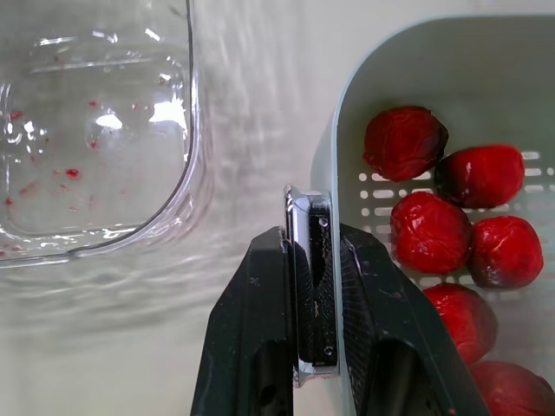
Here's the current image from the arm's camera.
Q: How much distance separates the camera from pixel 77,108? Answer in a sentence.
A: Pixel 77,108 sits 19.5 cm from the camera.
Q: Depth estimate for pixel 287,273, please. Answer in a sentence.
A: Relative to the camera, pixel 287,273 sits at a depth of 7.0 cm.
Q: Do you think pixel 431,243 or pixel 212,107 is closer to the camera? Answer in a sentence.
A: Comparing pixel 431,243 and pixel 212,107, the smaller distance from the camera belongs to pixel 431,243.
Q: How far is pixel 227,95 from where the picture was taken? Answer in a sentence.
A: The depth of pixel 227,95 is 19.3 cm.
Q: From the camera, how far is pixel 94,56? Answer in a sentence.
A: Pixel 94,56 has a depth from the camera of 19.9 cm.
